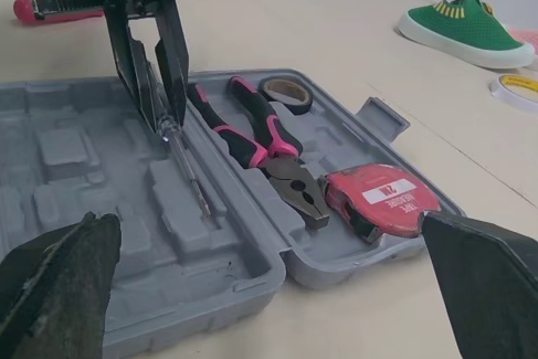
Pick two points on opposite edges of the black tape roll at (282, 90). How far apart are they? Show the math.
Real size ≈ 4.3 cm
Edge pixels: (262, 80), (310, 105)
Size in the image = √((310 − 262)² + (105 − 80)²) = 54 px
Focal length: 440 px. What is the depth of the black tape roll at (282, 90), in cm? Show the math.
Depth = focal length × real size ÷ size in the image = 440 × 4.3 ÷ 54 = 35.0 cm
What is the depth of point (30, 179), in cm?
21.4
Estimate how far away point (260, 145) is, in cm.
25.8
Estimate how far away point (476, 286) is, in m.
0.078
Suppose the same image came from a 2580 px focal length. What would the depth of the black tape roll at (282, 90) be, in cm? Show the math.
Depth = focal length × real size ÷ size in the image = 2580 × 4.3 ÷ 54 = 205.4 cm
